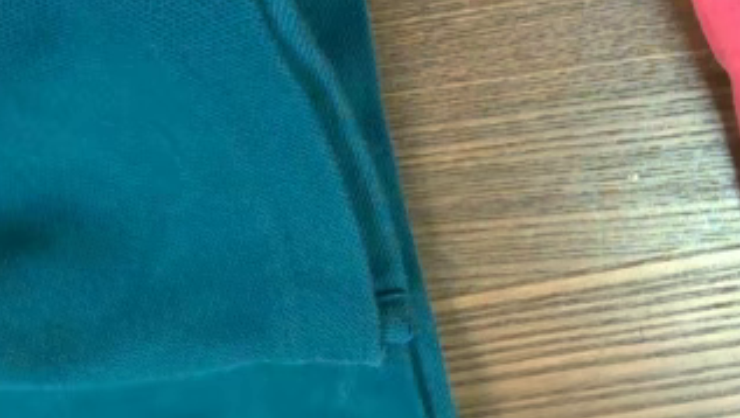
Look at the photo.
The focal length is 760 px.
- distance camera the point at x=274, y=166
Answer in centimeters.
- 15.6 centimeters.
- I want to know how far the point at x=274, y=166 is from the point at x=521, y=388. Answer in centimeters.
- 10.6 centimeters.
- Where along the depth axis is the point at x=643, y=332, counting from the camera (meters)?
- 0.210 meters.
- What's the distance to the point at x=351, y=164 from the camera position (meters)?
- 0.158 meters.
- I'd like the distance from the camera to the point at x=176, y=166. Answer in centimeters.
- 15.9 centimeters.
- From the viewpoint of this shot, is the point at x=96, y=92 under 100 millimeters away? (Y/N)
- N.
